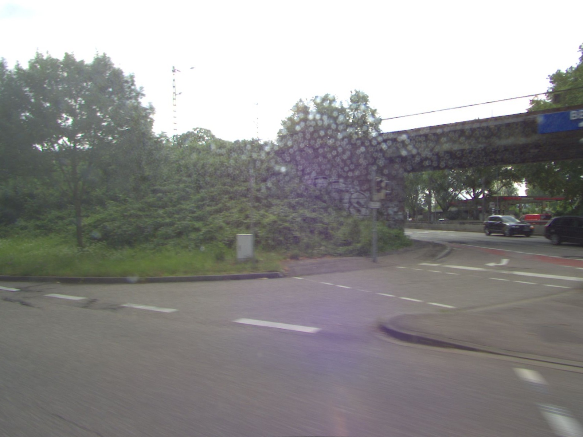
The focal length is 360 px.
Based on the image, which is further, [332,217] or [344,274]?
[332,217]

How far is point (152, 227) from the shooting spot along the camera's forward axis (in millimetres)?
18319

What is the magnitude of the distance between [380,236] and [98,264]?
490 inches

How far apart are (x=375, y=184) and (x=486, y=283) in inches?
557

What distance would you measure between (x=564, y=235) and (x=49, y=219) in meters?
30.2

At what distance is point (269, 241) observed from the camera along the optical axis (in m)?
16.3

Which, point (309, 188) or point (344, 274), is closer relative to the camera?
point (344, 274)

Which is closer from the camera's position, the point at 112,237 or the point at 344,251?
the point at 344,251

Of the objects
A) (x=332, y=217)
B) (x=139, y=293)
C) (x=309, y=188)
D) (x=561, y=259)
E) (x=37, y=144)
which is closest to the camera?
(x=139, y=293)

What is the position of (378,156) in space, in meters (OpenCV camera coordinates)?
(5.71, -3.89, 23.22)

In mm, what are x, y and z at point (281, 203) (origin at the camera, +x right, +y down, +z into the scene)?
(-545, -798, 19857)

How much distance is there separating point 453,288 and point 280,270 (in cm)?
585

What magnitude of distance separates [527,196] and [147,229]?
79.5m

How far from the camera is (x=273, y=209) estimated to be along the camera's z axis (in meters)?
18.6

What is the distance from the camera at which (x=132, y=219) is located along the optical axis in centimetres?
2036

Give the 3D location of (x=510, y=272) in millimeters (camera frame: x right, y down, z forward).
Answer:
(6627, 1554, 10401)

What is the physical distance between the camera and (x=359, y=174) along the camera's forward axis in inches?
898

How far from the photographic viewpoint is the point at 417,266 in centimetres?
1259

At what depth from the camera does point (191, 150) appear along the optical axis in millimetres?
27700

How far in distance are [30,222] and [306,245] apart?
2113 centimetres

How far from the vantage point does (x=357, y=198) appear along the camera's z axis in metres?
22.9

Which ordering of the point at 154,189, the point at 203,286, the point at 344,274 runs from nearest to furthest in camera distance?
the point at 203,286, the point at 344,274, the point at 154,189

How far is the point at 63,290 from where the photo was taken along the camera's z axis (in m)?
9.66
